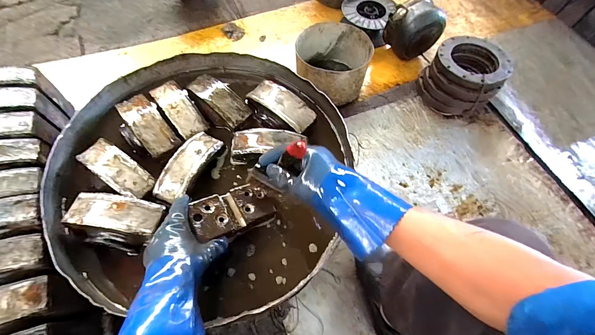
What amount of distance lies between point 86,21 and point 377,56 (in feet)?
4.403

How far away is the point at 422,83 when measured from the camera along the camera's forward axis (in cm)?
108.0

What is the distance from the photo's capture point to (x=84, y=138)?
591 mm

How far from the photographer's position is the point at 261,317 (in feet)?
2.442

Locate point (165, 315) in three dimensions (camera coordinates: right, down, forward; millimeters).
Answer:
(-157, 176, 337)

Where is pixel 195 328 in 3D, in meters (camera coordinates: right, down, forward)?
(-0.126, 0.199, 0.350)

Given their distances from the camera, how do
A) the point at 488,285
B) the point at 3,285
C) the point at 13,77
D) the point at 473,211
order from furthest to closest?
the point at 473,211
the point at 13,77
the point at 3,285
the point at 488,285

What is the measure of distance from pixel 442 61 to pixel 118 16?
1424 mm

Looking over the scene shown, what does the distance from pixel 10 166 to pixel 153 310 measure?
1.631ft

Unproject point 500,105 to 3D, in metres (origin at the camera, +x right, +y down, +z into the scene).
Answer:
(0.784, -0.238, 1.095)

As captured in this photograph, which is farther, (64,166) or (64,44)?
(64,44)

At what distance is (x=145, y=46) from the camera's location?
125.5cm

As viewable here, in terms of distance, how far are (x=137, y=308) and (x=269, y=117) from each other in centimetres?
41.3

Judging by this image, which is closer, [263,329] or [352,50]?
[263,329]

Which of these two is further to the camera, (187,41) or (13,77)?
(187,41)

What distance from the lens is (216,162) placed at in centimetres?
59.4

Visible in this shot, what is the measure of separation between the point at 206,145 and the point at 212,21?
39.62 inches

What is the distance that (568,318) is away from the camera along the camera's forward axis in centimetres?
23.5

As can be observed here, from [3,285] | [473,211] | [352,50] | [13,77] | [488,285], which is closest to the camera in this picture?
[488,285]

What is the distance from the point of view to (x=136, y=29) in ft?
4.223

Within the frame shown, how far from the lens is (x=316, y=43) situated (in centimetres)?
112.8

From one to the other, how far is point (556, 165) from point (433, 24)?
2.281 ft

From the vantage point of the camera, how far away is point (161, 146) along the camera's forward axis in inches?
22.40
